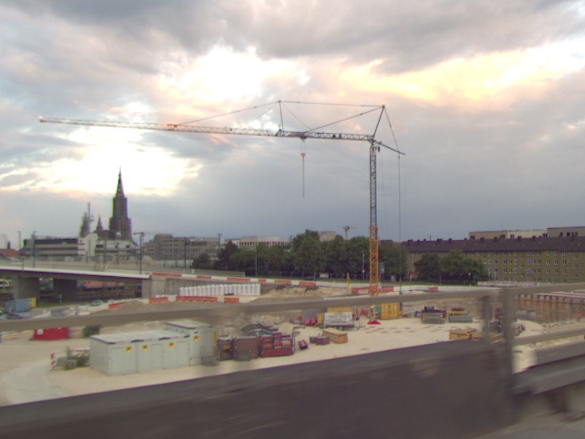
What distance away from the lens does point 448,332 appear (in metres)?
68.4

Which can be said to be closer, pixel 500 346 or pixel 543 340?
pixel 500 346

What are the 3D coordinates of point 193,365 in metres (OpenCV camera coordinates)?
(-9.11, 13.21, 57.81)

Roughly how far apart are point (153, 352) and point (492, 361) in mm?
30017

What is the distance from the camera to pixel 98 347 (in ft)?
186

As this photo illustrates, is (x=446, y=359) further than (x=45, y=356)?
No

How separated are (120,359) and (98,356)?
3491 mm

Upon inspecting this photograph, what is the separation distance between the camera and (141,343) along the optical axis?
5550 cm

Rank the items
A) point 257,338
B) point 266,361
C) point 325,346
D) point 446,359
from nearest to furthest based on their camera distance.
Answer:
1. point 446,359
2. point 266,361
3. point 325,346
4. point 257,338

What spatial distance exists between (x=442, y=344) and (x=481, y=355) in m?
4.49

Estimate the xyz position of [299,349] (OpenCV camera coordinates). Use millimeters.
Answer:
(826, 13270, 63974)

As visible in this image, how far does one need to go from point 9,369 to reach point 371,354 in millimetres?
35332

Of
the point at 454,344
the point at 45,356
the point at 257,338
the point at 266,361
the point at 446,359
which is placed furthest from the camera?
the point at 45,356

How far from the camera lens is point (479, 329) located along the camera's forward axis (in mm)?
70009

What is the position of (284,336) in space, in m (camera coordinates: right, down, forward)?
(-0.72, 12.06, 64.89)

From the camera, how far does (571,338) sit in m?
71.2

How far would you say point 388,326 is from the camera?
74.5 metres

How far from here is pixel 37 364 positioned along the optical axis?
211 ft

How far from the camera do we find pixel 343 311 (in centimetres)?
7437

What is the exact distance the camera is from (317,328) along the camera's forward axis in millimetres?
73351

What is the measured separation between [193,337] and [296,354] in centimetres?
1070

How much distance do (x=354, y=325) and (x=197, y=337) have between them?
70.7 feet

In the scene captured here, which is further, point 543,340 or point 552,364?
point 543,340
